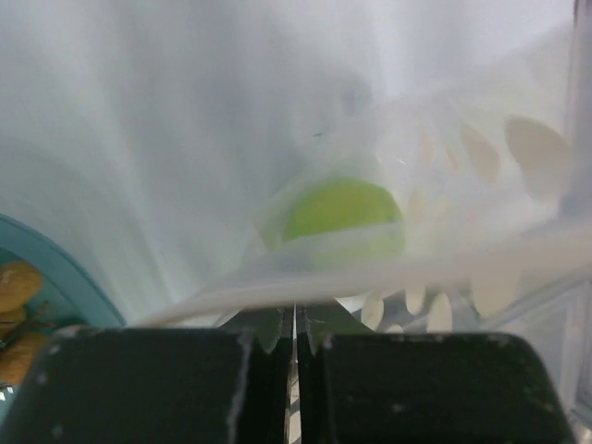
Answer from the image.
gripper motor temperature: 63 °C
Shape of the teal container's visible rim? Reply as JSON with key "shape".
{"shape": "curved"}
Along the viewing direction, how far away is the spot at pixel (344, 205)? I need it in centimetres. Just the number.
29.2
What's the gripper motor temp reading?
63 °C
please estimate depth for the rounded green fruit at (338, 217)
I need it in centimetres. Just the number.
29.1
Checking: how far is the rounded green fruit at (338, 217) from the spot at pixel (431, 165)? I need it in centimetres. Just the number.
10.2
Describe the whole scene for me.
Translucent whitish plastic fills most of the view, with a rounded green item showing in the middle and pale oval patches to the right. At the left edge there's part of a teal round-rimmed container holding brownish-orange items. Dark gripper fingers cover the bottom of the frame.
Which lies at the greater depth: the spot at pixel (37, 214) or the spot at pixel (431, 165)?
spot at pixel (431, 165)
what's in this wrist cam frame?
A dark gripper is at the bottom edge, in front of a translucent white plastic bag or sheet with a rounded green item in it or behind it.
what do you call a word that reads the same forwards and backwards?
a palindrome
